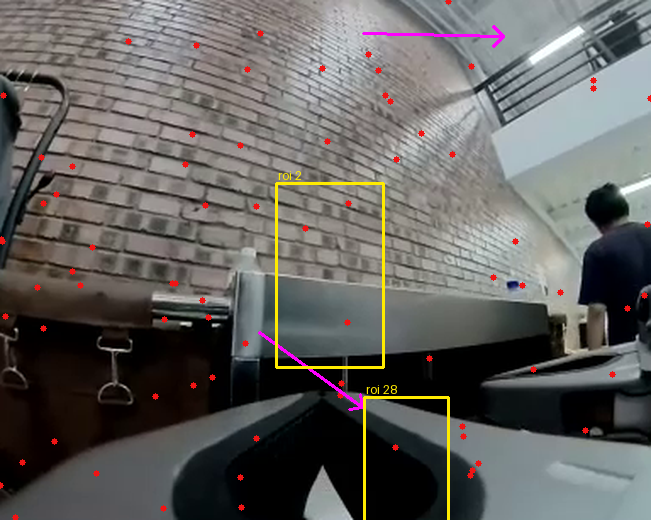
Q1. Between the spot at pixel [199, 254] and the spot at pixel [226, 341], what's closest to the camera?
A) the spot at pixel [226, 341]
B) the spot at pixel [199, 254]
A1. A

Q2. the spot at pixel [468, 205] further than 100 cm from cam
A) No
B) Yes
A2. B

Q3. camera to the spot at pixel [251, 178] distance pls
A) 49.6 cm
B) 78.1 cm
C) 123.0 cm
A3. B

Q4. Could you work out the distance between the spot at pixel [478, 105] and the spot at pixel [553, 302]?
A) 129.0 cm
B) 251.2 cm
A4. B

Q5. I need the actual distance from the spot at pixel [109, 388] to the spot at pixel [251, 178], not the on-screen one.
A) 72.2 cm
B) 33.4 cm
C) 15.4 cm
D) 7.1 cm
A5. A

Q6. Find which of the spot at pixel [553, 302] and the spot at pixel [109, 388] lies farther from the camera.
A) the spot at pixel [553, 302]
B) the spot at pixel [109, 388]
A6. A

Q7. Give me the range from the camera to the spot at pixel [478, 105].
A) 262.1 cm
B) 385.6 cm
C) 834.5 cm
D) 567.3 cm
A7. A

